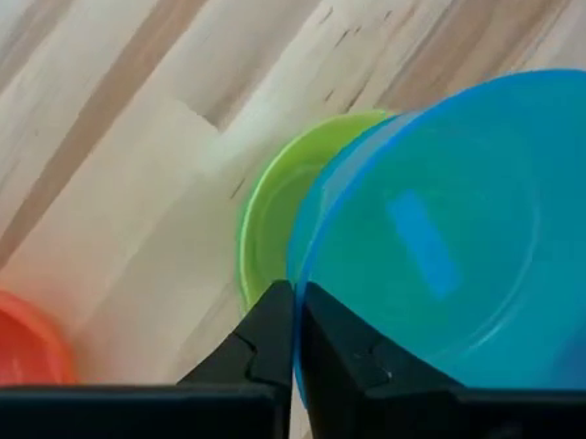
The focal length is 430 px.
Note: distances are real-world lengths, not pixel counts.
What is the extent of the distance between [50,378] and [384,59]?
0.759 feet

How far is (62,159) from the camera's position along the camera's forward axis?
0.602ft

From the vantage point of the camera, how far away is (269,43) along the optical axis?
212mm

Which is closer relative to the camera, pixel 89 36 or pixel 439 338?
pixel 439 338

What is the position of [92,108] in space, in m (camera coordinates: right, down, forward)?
(-0.091, -0.050, 0.186)

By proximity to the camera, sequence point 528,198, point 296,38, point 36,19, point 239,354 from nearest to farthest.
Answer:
point 239,354 → point 528,198 → point 36,19 → point 296,38

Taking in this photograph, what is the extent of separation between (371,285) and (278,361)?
0.263 feet

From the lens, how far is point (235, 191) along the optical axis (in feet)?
0.692

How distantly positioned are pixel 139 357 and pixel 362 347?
16.2 cm

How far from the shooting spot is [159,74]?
0.195 meters

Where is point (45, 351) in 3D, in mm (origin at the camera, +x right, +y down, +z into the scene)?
(-113, 60, 183)

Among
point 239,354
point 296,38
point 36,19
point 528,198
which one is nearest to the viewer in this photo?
point 239,354

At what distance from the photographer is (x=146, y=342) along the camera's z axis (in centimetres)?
20.1

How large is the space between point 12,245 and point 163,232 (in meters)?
0.066

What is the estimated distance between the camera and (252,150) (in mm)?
213

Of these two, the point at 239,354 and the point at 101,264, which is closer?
the point at 239,354

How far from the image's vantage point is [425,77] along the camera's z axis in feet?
0.798

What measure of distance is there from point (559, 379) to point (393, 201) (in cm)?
8.0

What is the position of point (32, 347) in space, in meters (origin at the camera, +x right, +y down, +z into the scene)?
(-0.118, 0.058, 0.182)

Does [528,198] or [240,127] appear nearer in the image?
[528,198]

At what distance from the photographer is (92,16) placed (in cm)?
18.4

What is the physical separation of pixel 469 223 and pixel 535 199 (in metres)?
0.022

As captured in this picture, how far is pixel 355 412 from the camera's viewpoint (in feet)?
0.200
